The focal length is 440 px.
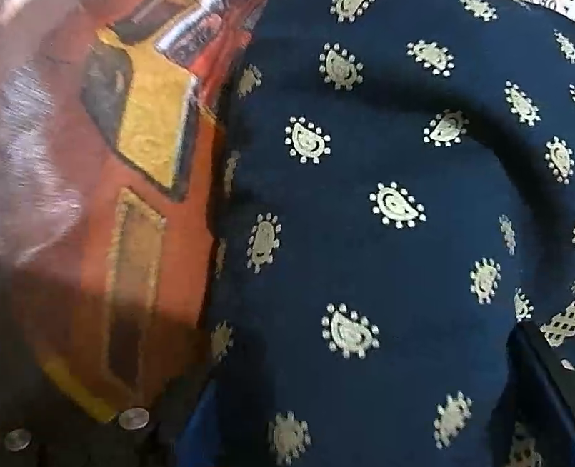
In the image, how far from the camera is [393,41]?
0.09 m

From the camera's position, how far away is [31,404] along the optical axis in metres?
0.08

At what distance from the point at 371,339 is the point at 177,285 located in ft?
0.18

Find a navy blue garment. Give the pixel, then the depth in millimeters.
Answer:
(414, 201), 89 millimeters

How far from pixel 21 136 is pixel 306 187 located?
0.233ft

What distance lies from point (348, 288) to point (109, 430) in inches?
2.22

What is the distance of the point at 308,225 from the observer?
0.304 ft

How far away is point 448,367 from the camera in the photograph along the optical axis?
82 mm

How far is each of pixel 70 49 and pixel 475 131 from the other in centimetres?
10.6

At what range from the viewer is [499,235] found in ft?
0.31

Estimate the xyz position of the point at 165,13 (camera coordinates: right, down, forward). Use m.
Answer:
(-0.043, -0.070, 0.127)

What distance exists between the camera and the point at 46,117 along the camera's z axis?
0.308ft

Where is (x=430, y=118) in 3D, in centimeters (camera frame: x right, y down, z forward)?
(3.3, -2.7, 9.6)

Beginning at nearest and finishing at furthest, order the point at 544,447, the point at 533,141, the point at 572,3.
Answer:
the point at 544,447 < the point at 533,141 < the point at 572,3

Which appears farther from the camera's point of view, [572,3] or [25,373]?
[572,3]

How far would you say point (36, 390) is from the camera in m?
0.09

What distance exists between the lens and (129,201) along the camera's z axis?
10.6 cm

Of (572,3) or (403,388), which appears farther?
(572,3)
